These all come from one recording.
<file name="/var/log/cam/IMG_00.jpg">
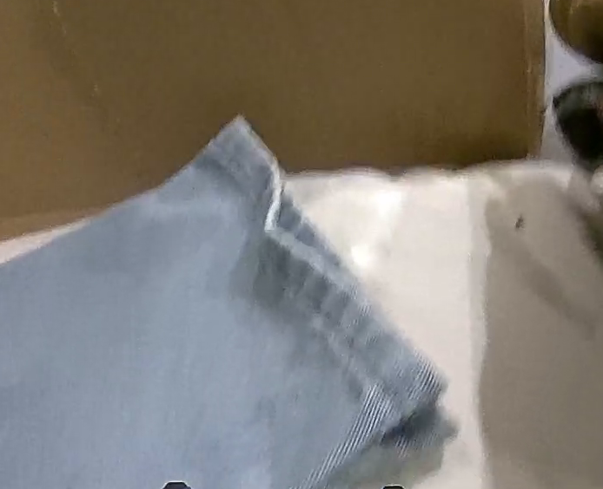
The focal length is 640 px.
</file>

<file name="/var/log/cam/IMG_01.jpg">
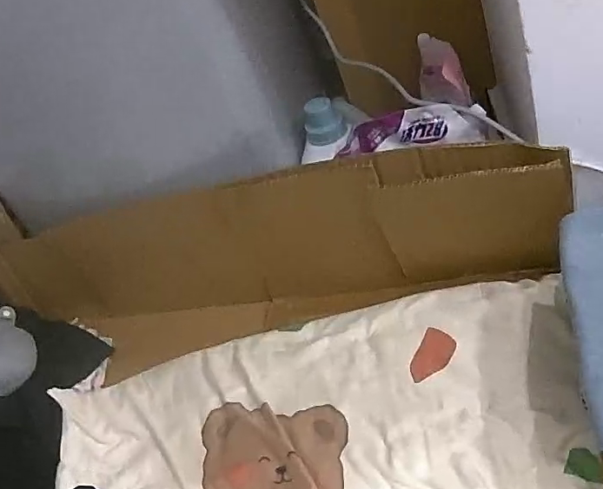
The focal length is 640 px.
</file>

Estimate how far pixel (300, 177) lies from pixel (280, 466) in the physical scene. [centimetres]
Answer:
35.4 centimeters
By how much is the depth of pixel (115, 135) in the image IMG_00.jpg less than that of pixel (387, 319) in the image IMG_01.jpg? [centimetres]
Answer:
48.1 centimeters
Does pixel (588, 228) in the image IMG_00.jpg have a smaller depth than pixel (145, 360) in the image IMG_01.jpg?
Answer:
Yep
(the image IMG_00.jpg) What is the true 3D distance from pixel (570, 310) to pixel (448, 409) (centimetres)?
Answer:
6.4 centimeters
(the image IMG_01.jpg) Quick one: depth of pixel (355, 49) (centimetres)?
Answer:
98.6 centimeters
